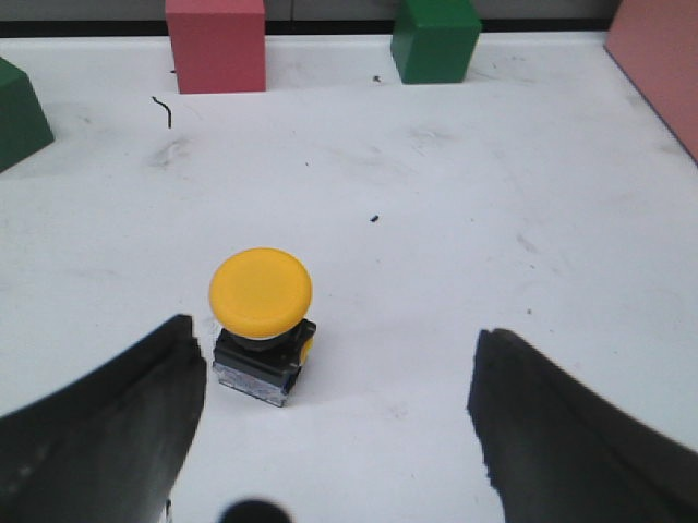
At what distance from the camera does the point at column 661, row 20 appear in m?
0.393
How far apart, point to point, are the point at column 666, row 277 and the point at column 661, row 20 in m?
0.200
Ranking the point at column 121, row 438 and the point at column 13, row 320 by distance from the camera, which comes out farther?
point at column 13, row 320
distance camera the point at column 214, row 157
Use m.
0.340
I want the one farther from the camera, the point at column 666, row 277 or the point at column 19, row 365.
point at column 666, row 277
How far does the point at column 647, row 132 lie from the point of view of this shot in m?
0.400
